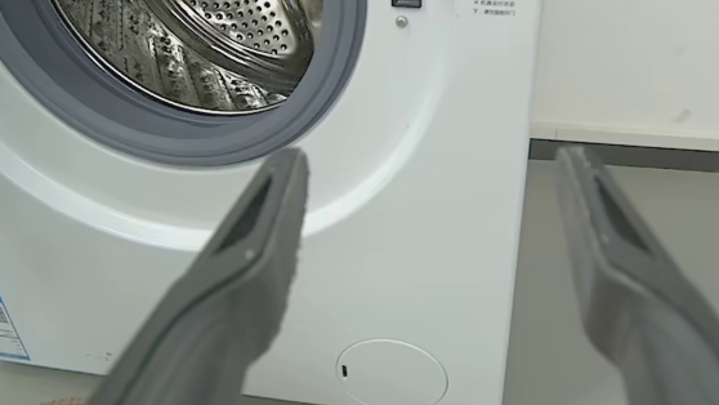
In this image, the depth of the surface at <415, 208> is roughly 539 mm.
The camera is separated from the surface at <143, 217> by 634 mm.
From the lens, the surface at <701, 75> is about 1006 mm away.
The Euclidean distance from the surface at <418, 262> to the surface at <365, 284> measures 59 mm.
